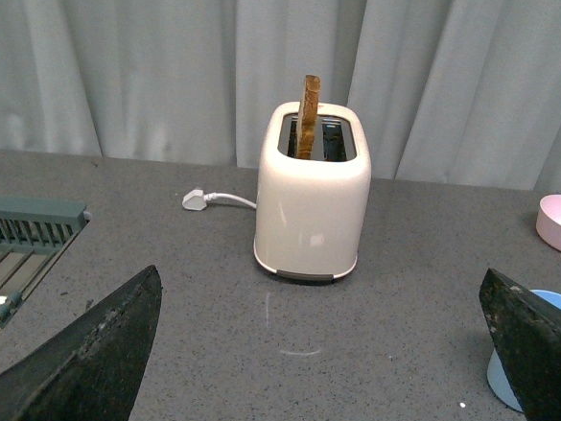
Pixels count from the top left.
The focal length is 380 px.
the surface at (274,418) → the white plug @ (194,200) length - 14 inches
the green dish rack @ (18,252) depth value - 23 inches
